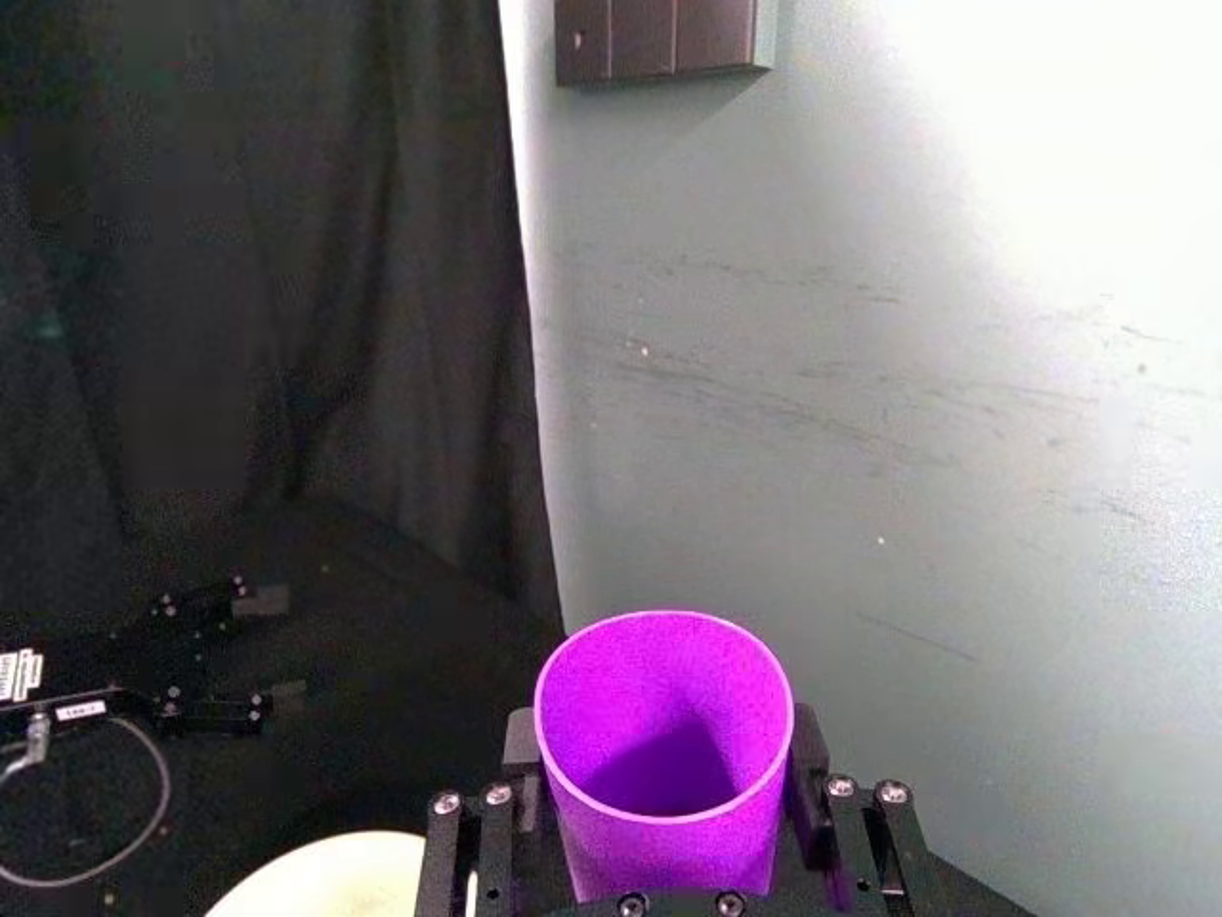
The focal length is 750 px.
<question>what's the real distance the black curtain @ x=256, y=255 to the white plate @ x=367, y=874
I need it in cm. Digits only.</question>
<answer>68.0</answer>
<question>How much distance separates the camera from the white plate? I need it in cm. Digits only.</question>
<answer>36.2</answer>
